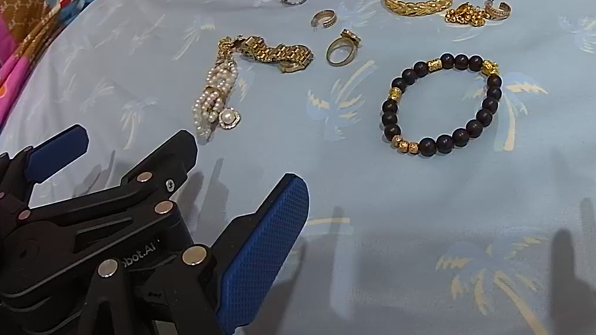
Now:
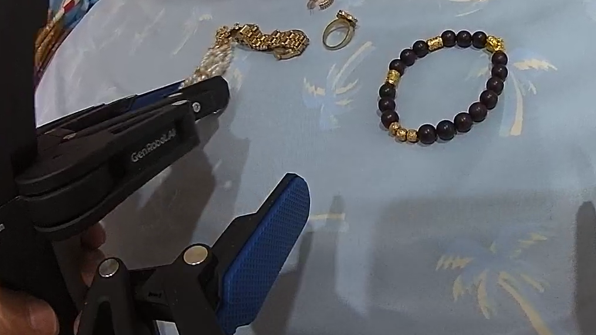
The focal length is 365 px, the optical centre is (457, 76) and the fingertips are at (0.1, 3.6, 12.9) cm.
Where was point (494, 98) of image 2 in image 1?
[489, 116]
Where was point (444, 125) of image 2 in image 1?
[444, 139]
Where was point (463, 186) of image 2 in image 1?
[460, 195]
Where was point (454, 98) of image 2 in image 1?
[452, 115]
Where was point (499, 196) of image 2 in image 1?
[495, 204]
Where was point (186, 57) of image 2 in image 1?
[188, 65]
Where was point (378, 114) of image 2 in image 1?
[381, 127]
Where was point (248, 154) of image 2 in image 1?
[251, 159]
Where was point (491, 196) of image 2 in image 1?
[487, 203]
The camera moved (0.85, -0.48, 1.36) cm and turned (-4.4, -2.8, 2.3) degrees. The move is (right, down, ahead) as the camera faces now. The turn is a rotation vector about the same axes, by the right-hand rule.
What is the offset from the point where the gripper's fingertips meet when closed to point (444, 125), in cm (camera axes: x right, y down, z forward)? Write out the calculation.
In image 1: (444, 139)
Lens distortion: small
With the camera's turn undone = (444, 139) rotated by (4.4, 2.8, -2.3) degrees = (464, 111)
Disparity in x = 464 - 444 = 20 px
Pixels from centre = 464 - 457 = 7 px
Depth = (focal length * move right - pixels from centre * move ahead) / disparity = (365 * 0.85 - 7 * 1.36) / 20 = (310.25 - 9.52) / 20 = 300.73 / 20 = 15.0 cm
Right of the camera = (x - centre x) * depth / focal length = (444 - 457) * 15.0 / 365 = -0.5 cm
Down from the camera = (y - centre y) * depth / focal length = (125 - 76) * 15.0 / 365 = 2.0 cm
Offset = (right, down, depth) - fingertips = (-0.5, 2.0, 15.0) - (0.1, 3.6, 12.9) = (-0.6, -1.6, 2.1) cm
Between the fingers? no
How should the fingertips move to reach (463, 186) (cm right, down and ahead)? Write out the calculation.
In image 1: (460, 195)
Lens distortion: small
With the camera's turn undone = (460, 195) rotated by (4.4, 2.8, -2.3) degrees = (482, 164)
Disparity in y = 164 - 186 = -22 px
Pixels from centre = 164 - 76 = 88 px
Depth = (focal length * move down - pixels from centre * move ahead) / disparity = (365 * (-0.48) - 88 * 1.36) / (-22) = (-175.2 - 119.68) / (-22) = -294.88 / (-22) = 13.4 cm
Right of the camera ≈ 0.2 cm
Down from the camera ≈ 4.2 cm
Offset = (right, down, depth) - fingertips = (0.2, 4.2, 13.4) - (0.1, 3.6, 12.9) = (0.1, 0.6, 0.5) cm
Between the fingers? yes
